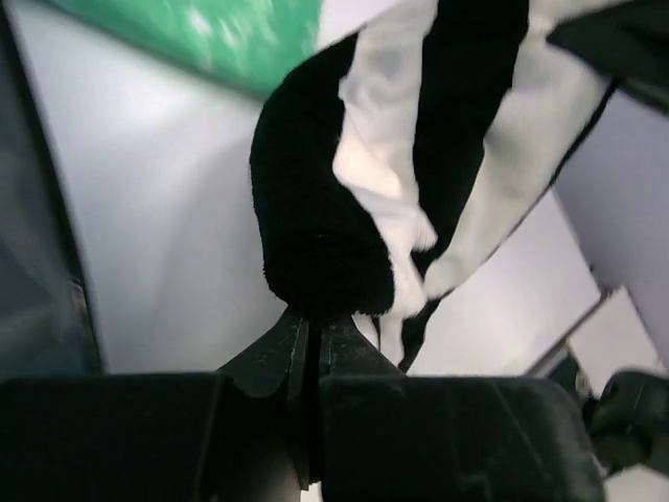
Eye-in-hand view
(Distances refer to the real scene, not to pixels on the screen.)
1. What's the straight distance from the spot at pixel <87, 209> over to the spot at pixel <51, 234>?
Estimated: 1.5 inches.
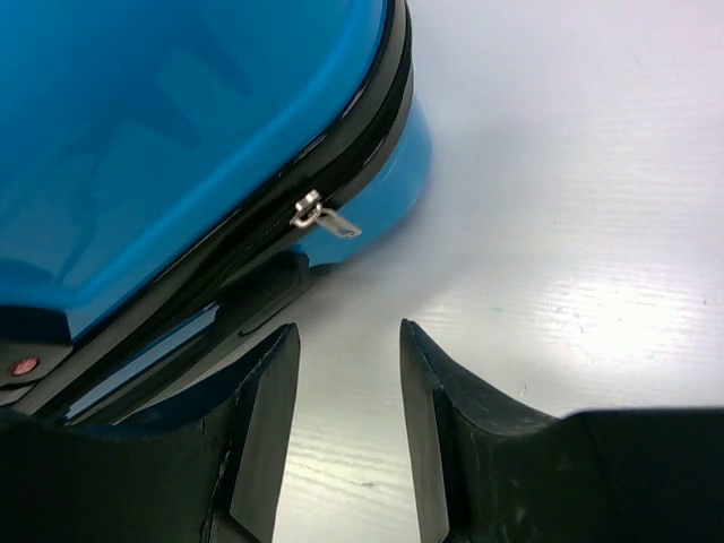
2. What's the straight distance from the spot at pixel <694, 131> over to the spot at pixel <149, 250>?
Estimated: 10.5 inches.
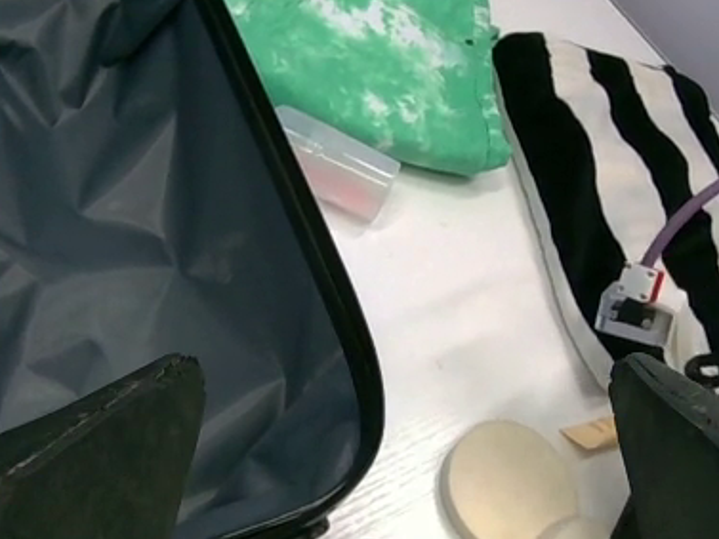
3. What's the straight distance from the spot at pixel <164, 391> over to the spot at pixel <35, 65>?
Estimated: 17.0 inches.
